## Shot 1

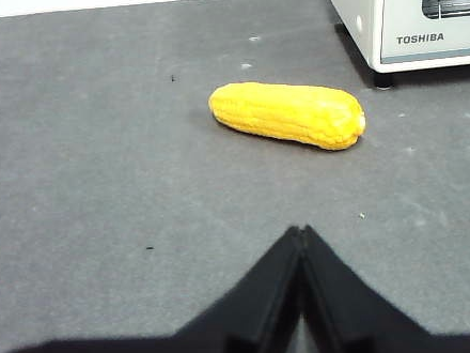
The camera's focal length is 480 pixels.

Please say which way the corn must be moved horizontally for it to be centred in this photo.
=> Left
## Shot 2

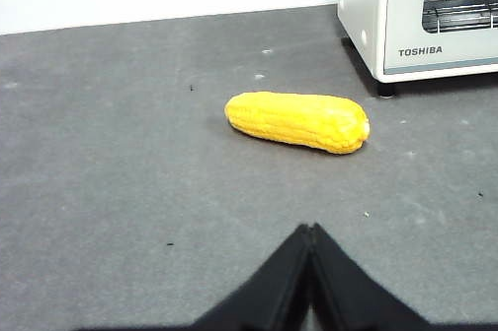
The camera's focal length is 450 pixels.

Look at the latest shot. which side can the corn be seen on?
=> Right
